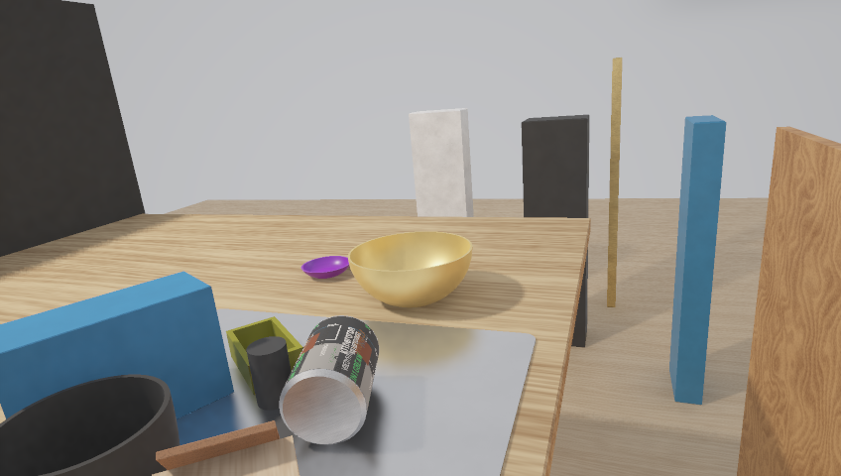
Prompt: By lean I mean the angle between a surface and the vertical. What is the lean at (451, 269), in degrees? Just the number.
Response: 9

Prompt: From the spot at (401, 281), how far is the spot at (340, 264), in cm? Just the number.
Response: 26.6

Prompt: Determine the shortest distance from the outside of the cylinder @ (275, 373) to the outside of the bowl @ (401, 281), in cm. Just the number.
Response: 17.0

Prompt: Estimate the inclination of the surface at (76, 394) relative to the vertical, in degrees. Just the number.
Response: 1

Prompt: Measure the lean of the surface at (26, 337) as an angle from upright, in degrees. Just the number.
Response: 90

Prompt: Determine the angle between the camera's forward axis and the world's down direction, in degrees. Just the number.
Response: 73

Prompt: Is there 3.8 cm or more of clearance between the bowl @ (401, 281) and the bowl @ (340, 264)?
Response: yes

